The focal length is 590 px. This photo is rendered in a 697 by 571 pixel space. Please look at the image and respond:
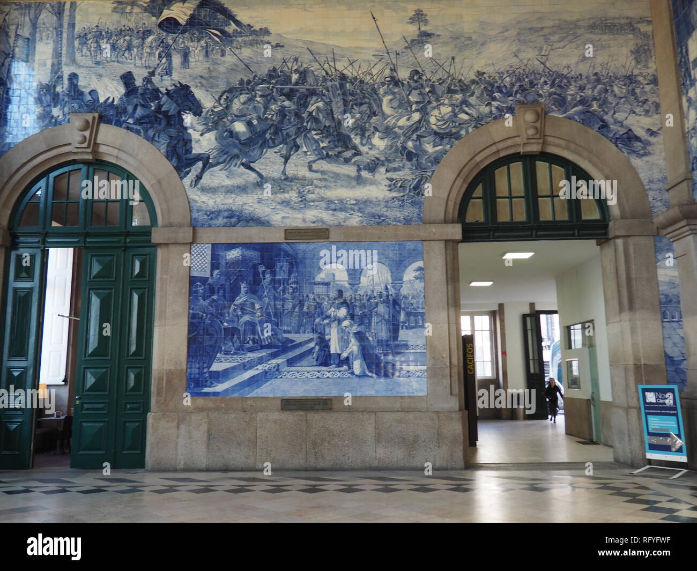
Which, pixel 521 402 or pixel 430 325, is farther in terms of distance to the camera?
pixel 521 402

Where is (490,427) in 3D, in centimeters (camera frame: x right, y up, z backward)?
(467, -464, -1944)

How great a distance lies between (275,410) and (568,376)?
9.00 m

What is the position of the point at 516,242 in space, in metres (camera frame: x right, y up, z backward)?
(3.34, 0.87, -11.82)

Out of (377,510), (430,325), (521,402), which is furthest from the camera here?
(521,402)

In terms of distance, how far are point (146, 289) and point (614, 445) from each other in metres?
8.97

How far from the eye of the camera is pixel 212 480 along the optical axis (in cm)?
921

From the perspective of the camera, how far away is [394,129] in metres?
11.1

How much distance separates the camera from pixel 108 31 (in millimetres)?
11445

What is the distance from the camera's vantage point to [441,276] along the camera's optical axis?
10617mm

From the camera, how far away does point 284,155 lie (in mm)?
11023

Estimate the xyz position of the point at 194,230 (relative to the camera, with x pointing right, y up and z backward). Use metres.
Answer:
(-2.80, 1.00, -10.77)

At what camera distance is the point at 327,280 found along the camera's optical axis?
421 inches

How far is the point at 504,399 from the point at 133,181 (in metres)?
17.5

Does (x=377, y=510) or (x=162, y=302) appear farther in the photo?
(x=162, y=302)

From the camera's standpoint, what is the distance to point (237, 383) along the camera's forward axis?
10430 millimetres

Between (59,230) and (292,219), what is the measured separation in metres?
4.35

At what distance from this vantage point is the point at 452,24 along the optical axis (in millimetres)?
11336

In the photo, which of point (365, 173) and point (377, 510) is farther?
point (365, 173)

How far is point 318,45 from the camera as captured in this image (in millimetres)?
11289

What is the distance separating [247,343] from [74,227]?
393 centimetres

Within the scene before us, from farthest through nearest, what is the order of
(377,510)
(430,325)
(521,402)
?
(521,402), (430,325), (377,510)

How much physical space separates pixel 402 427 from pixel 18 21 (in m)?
10.6
